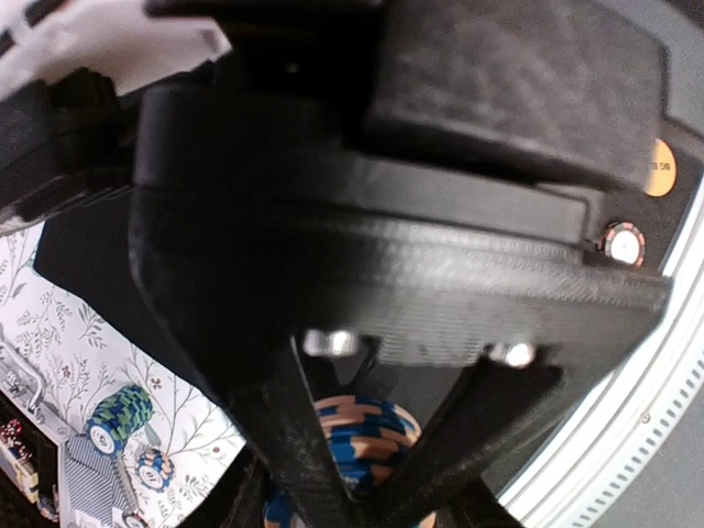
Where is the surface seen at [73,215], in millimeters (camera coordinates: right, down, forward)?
(-240, -39, 265)

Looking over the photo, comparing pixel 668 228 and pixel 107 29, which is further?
pixel 668 228

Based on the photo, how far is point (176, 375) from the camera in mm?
288

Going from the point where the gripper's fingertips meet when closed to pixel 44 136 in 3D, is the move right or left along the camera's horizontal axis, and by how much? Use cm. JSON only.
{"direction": "left", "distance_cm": 5.6}

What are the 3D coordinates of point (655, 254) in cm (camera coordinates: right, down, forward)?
(24.9, -0.4, 23.5)

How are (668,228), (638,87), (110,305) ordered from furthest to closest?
1. (110,305)
2. (668,228)
3. (638,87)

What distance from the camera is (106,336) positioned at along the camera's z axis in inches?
11.60

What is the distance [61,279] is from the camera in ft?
0.893

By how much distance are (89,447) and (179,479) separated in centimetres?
10.3

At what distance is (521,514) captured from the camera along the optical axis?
26.7 cm

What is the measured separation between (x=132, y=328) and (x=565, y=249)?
0.330 m

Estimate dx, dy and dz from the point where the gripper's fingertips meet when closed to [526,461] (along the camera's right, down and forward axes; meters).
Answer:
(0.149, 0.119, 0.167)

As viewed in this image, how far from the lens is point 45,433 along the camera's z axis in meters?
0.282

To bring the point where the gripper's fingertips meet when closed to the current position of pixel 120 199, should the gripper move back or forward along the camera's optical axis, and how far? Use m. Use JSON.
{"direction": "forward", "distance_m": 0.175}

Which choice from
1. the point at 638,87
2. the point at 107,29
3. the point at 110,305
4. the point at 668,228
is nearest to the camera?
the point at 638,87

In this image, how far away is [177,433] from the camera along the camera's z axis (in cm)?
29.5

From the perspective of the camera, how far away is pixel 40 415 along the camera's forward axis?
296 millimetres

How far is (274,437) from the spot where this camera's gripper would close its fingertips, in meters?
0.054

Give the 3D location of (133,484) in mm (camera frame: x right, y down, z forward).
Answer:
(-235, 245, 311)

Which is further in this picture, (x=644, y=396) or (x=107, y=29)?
(x=644, y=396)

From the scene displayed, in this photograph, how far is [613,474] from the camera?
0.834 feet

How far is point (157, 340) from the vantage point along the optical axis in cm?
28.2

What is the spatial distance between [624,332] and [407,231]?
0.110ft

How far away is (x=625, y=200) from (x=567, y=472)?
0.238 metres

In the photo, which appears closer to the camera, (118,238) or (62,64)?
(62,64)
